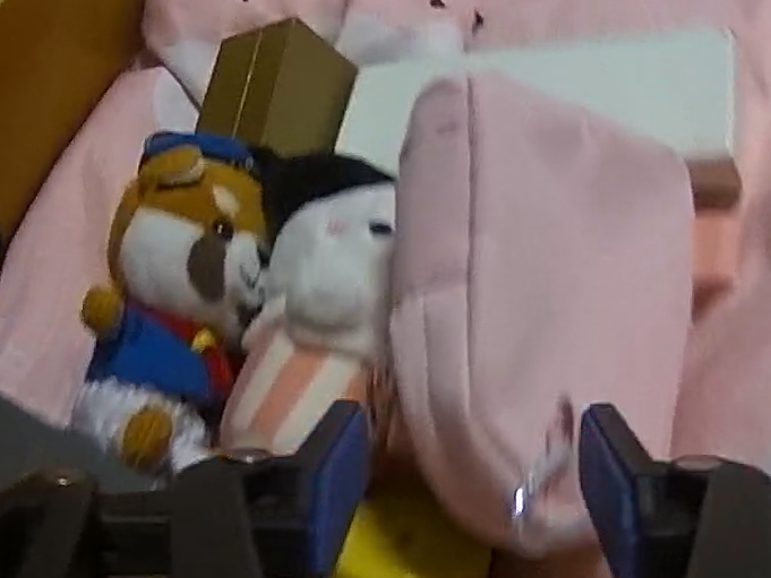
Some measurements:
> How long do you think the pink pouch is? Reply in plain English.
The estimate for the length of the pink pouch is 4.8 inches.
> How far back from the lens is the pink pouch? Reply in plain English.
The estimated depth of the pink pouch from the camera is 8.5 inches.
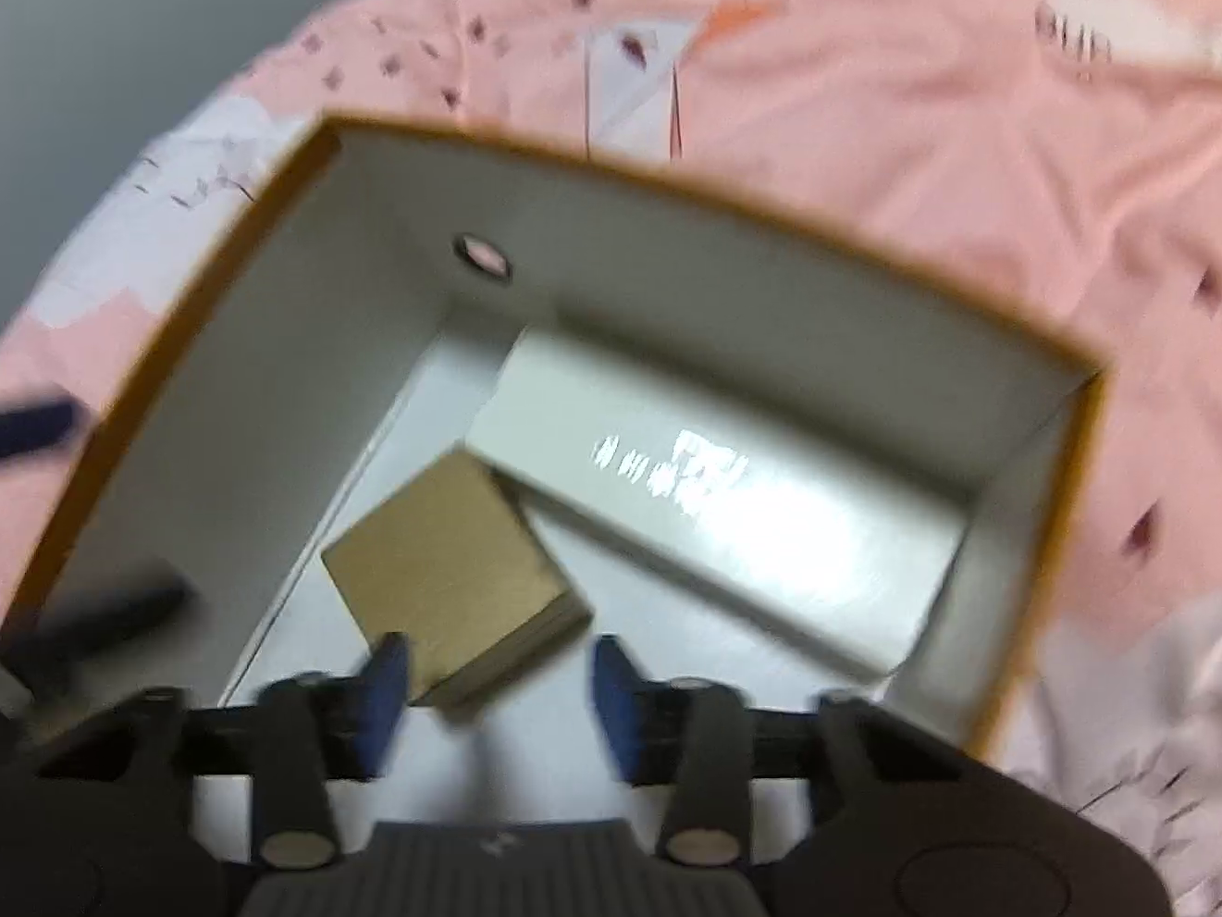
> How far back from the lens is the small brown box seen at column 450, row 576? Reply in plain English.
The estimated depth of the small brown box seen at column 450, row 576 from the camera is 7.6 inches.
